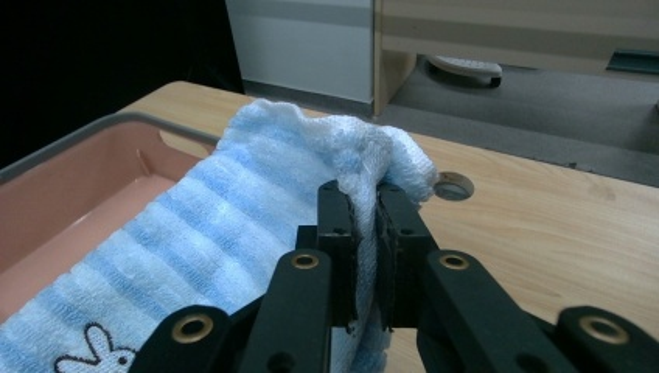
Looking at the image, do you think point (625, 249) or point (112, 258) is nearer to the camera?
point (112, 258)

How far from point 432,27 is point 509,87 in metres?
0.682

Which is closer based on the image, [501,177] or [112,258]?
[112,258]

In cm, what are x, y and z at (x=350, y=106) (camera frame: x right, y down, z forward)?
(10.0, -37.0, 157.4)

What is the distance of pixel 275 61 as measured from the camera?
1.607 m

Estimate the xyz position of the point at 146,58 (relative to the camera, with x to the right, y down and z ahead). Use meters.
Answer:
(-0.820, -0.576, 1.512)

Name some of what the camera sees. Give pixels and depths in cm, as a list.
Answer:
- towel (257, 226): 13.1 cm

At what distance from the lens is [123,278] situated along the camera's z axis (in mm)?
112

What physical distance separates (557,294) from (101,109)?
167.2 centimetres

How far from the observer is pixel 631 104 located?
1495 mm

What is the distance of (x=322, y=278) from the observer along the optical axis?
2.56 inches

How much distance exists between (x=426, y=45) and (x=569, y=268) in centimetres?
118.2

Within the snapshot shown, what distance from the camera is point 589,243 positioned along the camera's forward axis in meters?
0.312

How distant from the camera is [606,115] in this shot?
1443mm

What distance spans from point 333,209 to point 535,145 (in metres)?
1.498

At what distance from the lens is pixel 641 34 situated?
3.268 ft

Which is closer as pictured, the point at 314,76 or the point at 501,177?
the point at 501,177

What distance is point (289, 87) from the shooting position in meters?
1.675
